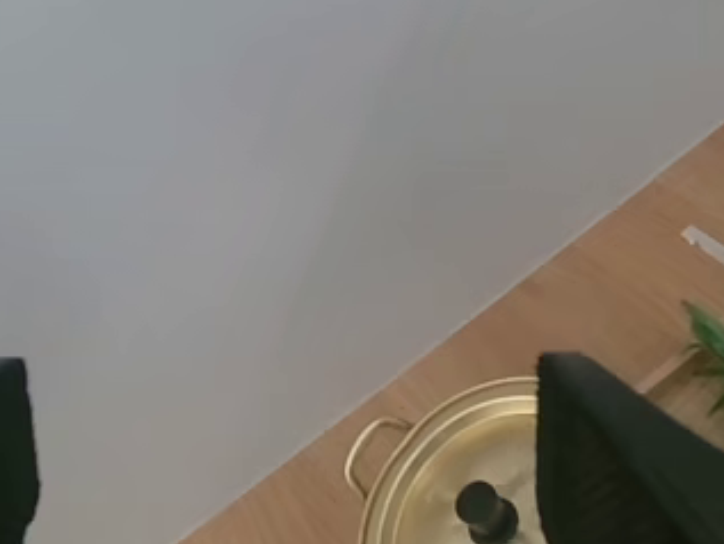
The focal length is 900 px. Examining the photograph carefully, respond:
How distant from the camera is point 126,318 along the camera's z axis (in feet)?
1.806

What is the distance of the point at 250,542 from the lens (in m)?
0.644

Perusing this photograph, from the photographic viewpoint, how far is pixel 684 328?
0.594m

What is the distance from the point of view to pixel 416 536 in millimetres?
506

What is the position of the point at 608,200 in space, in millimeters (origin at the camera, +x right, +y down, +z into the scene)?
(189, -56, 680)

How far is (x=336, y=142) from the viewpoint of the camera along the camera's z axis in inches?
21.54

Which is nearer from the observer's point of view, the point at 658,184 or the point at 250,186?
the point at 250,186

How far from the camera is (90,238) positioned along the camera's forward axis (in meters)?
0.510

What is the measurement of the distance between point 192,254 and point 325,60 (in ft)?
0.468

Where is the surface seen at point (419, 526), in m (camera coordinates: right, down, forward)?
(0.031, 0.138, 0.508)

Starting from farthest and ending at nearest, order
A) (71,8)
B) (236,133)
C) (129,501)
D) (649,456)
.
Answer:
(129,501), (236,133), (71,8), (649,456)

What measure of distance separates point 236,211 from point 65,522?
0.246 metres

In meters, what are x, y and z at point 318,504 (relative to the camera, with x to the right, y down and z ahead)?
(-0.030, 0.158, 0.640)

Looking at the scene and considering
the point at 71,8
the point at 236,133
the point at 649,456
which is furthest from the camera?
the point at 236,133

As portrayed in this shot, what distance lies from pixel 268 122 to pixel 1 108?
0.147 metres

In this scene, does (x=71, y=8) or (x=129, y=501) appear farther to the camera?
(x=129, y=501)

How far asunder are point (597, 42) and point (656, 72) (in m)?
0.066

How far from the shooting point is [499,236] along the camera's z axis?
25.63 inches

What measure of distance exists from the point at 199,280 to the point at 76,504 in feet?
0.590

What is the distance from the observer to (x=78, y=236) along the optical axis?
1.662ft

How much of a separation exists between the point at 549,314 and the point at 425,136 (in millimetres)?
169

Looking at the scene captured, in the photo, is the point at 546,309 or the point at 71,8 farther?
the point at 546,309

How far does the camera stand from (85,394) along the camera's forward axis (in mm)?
567
